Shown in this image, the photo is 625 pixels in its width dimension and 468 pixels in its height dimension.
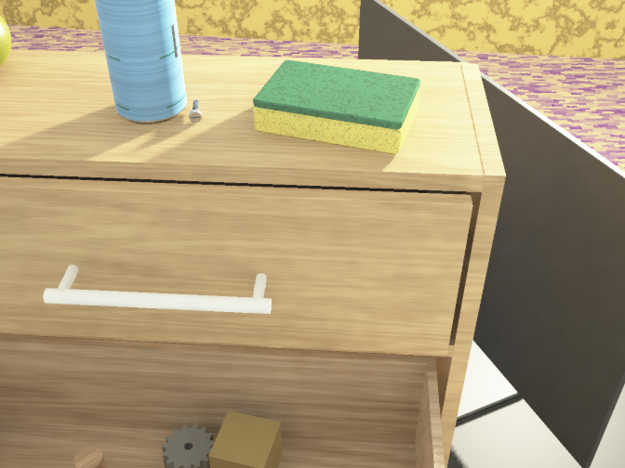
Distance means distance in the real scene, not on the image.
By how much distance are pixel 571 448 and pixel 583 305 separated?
0.611 ft

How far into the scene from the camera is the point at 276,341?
0.577m

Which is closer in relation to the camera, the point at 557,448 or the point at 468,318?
the point at 468,318

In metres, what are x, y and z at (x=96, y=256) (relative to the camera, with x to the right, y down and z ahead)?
(-0.160, 0.017, 0.533)

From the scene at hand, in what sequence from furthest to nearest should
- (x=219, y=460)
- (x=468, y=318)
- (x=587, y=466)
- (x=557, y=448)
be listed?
1. (x=557, y=448)
2. (x=587, y=466)
3. (x=219, y=460)
4. (x=468, y=318)

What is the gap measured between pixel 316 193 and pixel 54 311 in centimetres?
24.1

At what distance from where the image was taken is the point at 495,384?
978mm

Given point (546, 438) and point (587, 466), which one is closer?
point (587, 466)

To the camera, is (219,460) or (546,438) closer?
(219,460)

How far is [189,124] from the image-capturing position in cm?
53.1

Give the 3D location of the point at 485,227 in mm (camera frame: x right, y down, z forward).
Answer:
(121, -4, 507)

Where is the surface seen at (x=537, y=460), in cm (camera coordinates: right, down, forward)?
(28.0, 28.3, 90.0)

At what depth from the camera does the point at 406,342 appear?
22.35 inches

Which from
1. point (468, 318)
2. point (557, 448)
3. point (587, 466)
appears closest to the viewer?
point (468, 318)

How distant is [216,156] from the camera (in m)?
0.498

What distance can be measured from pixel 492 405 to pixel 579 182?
0.400m

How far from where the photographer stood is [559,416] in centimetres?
79.3

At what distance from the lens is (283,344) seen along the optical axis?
57.9cm

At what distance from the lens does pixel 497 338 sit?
870mm

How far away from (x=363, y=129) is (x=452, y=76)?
14.0 cm

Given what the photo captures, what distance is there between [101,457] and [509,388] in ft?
1.852

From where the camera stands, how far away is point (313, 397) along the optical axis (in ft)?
2.189

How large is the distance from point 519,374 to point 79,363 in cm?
49.4
